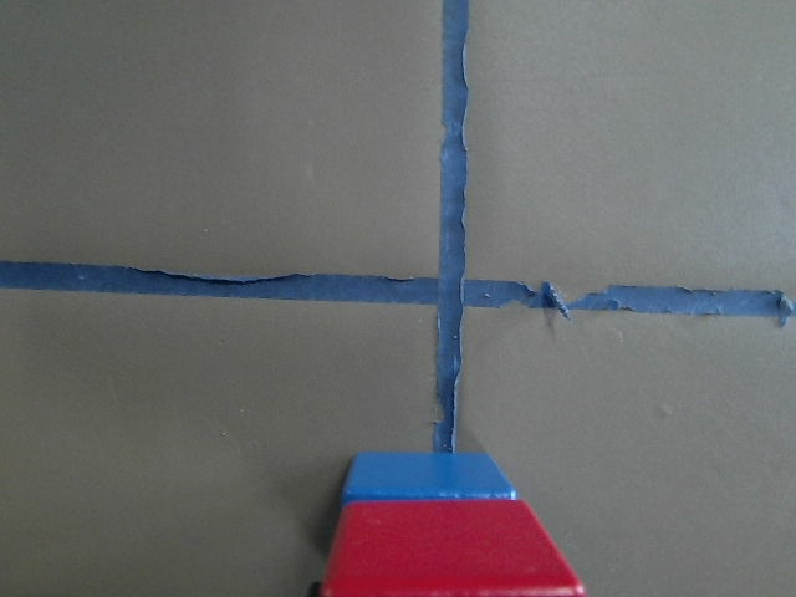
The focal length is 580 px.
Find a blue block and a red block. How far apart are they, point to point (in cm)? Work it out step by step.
Blue block: at (379, 475), depth ≈ 17.9 cm
Red block: at (440, 547), depth ≈ 12.7 cm
Offset in the image plane ≈ 1.5 cm
Depth offset = 17.9 − 12.7 = 5.2 cm
Total distance = √(offset in the image plane² + depth offset²) = √(1.5² + 5.2²) = 5.4 cm
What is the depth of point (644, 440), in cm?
21.3
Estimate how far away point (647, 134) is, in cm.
21.7
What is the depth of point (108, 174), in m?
0.21
